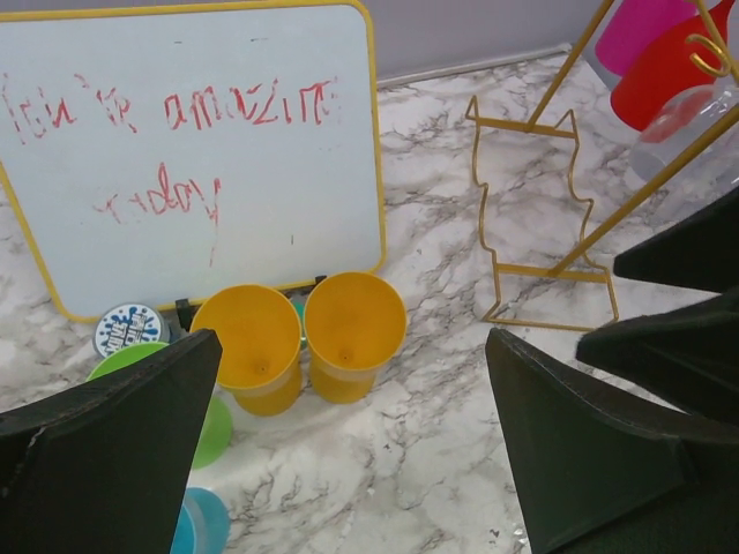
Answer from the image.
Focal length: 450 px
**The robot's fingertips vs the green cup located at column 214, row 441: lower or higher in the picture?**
The robot's fingertips are higher in the picture.

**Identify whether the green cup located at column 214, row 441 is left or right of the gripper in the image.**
Left for the green cup located at column 214, row 441.

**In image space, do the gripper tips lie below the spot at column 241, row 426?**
No.

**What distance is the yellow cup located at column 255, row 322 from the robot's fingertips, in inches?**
Close to 11 inches.

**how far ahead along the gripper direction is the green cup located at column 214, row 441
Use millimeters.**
Looks like 89 millimeters.

